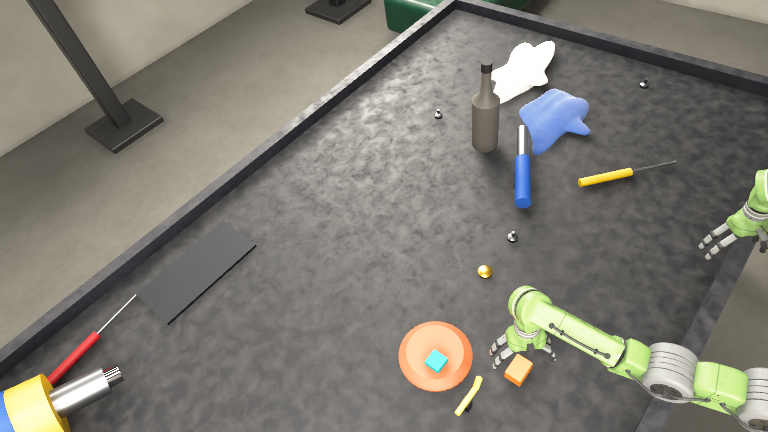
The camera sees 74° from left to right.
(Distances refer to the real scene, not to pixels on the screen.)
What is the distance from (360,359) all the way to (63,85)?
3.76 metres

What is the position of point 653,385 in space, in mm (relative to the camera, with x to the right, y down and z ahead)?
(552, 347, 1045)

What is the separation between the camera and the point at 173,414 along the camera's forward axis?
1.52 m

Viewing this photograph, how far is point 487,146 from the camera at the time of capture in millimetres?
2013

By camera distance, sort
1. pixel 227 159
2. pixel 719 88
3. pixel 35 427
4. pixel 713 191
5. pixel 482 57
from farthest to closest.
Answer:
pixel 227 159 → pixel 482 57 → pixel 719 88 → pixel 713 191 → pixel 35 427

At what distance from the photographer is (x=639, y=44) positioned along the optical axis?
226.4cm

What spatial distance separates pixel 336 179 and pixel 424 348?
824 millimetres

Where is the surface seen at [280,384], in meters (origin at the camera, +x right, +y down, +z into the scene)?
(-0.311, 0.506, 1.532)

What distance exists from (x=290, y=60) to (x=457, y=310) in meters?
3.20

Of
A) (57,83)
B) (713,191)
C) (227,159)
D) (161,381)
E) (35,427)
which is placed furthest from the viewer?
(57,83)

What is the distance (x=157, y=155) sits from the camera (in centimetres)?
364.9

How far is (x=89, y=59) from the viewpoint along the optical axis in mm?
3446

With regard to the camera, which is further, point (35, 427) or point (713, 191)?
point (713, 191)

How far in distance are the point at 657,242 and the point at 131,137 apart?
3.51 m

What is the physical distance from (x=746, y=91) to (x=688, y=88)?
0.691 ft

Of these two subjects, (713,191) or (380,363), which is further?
(713,191)

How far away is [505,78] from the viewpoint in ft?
7.56

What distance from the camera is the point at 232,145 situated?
3.61 m

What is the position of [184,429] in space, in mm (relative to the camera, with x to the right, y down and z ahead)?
(-580, 621, 1483)

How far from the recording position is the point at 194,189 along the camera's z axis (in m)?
3.37

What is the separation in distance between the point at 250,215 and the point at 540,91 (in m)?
1.34

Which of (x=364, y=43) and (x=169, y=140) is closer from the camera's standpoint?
(x=169, y=140)

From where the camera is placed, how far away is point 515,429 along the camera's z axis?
1365mm
